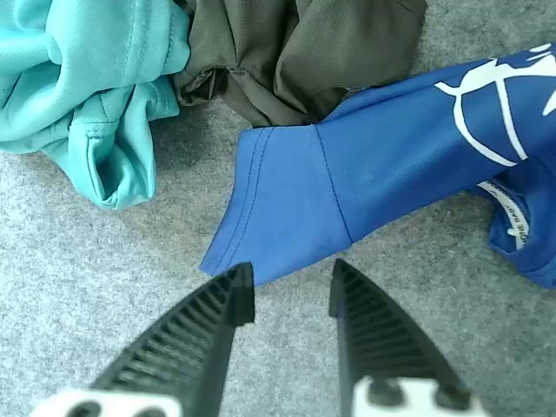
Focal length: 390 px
the teal shirt at (x=82, y=82) camera distance:
188 mm
the spot at (x=437, y=14) depth from viewpoint:
243 mm
depth to the spot at (x=485, y=145):
176 mm
the spot at (x=547, y=269) depth:
218 mm
farther from lens, the spot at (x=62, y=111) or the spot at (x=254, y=330):
the spot at (x=254, y=330)
